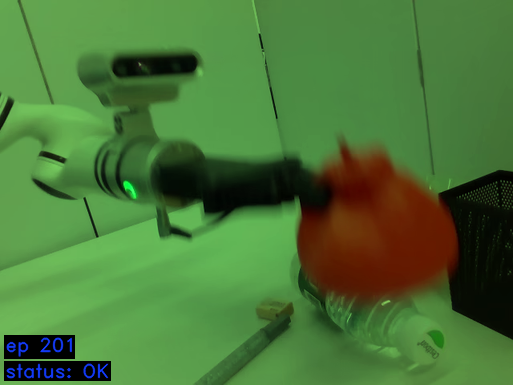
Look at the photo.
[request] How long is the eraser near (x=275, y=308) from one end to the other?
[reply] 3.8cm
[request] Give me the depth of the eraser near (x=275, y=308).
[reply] 47.4cm
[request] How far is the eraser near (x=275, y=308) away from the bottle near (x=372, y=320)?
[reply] 12.2cm
